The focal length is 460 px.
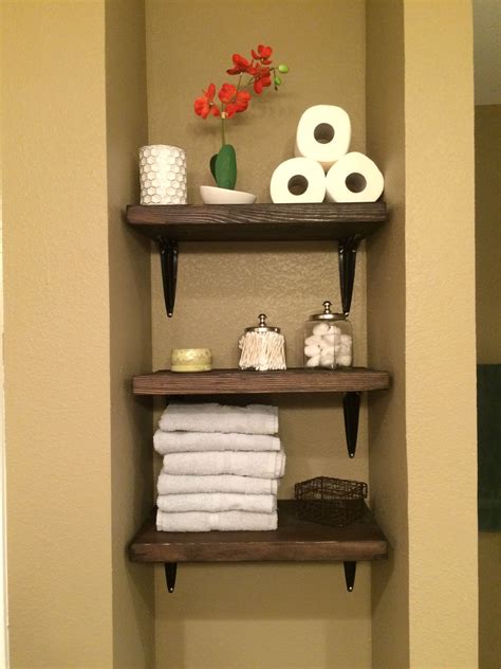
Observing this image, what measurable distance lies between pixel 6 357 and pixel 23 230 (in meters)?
0.25

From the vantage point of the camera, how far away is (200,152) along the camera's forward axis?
1228mm

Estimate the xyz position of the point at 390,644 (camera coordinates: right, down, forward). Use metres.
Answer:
(0.32, 0.70, 1.04)

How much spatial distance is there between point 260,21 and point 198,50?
0.18 m

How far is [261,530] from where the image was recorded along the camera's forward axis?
1.03 metres

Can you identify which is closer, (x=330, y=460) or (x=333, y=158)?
(x=333, y=158)

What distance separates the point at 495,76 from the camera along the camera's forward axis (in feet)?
4.65

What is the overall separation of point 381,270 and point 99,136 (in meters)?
0.68

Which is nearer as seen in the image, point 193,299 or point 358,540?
point 358,540

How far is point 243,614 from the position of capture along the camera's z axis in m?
1.22

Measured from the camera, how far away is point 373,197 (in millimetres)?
1019

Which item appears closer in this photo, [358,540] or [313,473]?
[358,540]

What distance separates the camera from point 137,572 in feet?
3.52

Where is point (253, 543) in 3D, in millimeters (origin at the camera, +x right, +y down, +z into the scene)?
(6, 443, 974)

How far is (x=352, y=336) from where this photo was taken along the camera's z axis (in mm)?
1163

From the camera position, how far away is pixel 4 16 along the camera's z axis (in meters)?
0.89

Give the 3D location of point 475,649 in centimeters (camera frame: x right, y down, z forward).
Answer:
(44, 61, 90)

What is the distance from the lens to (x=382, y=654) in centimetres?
111

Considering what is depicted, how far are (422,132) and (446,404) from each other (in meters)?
0.54

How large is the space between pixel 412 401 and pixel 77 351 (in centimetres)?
67

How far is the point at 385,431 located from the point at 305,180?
0.61 m
